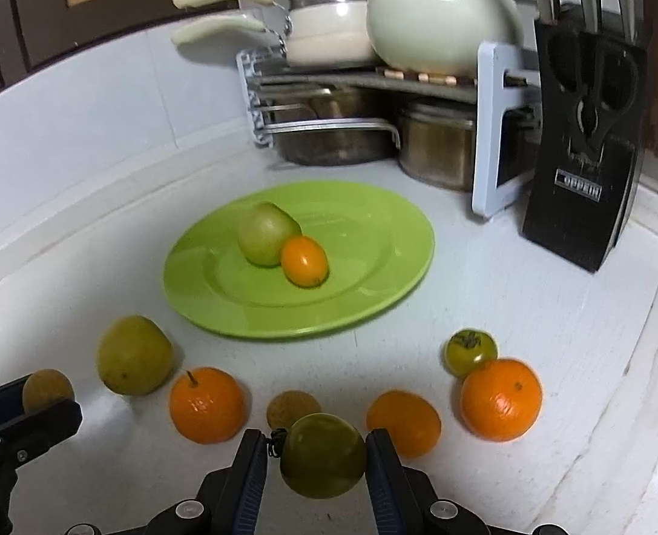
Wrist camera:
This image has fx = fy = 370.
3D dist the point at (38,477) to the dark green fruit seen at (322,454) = 21 centimeters
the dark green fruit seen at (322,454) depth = 10 centimeters
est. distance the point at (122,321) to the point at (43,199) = 38 centimeters
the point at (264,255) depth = 28 centimeters
